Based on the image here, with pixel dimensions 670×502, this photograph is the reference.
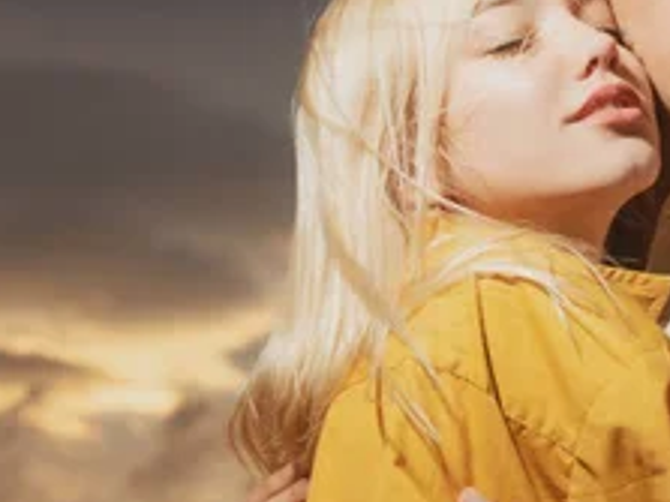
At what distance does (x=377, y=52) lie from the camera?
3.86 metres

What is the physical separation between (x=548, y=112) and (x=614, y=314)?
1.37 feet

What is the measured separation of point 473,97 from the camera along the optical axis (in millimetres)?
3778

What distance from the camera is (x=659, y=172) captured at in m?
4.10

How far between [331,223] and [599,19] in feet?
1.87

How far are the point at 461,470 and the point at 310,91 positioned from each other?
32.5 inches

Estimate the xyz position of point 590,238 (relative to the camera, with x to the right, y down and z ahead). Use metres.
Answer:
(0.40, -0.02, 3.82)

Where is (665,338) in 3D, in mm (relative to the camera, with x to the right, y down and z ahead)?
(475, 126, 3509)

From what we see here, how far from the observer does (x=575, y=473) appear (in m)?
3.33

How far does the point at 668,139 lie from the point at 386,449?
1.01 m

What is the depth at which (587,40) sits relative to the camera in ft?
12.5

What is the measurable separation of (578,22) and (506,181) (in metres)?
0.30

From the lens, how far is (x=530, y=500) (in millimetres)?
3419

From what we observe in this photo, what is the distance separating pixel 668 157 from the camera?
4163 mm

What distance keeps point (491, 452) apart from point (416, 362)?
6.6 inches

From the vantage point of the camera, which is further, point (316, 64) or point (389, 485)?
point (316, 64)

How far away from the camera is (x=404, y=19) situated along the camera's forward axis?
12.6ft

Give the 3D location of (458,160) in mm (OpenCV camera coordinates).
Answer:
(190, -140, 3796)

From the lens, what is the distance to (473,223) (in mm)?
3724
